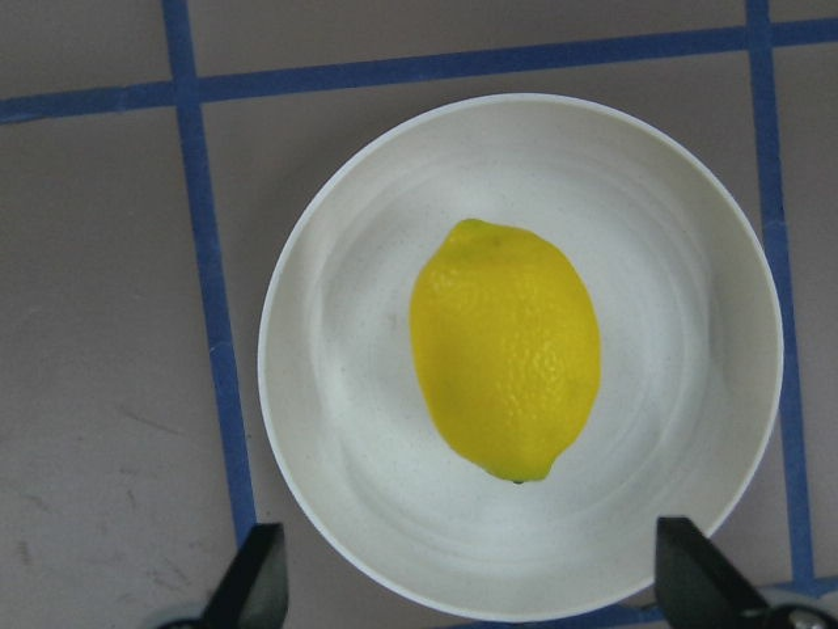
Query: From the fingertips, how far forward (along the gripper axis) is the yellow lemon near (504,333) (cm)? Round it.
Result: 4 centimeters
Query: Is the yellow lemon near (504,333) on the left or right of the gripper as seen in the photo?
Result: Right
